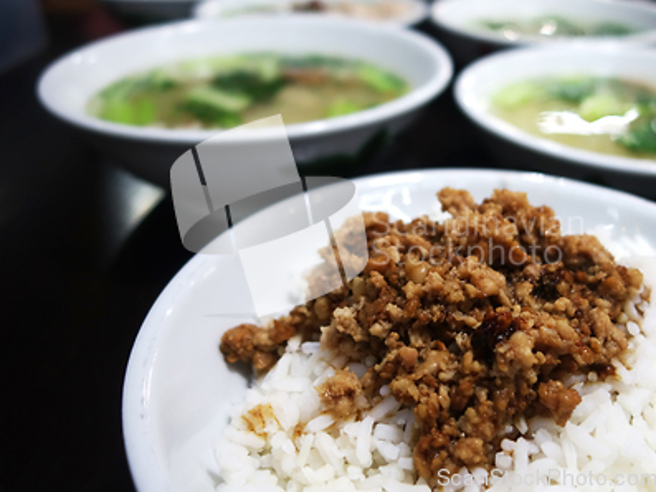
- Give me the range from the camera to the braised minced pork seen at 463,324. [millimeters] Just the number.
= 155
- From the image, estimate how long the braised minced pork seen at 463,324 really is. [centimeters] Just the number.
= 9.6
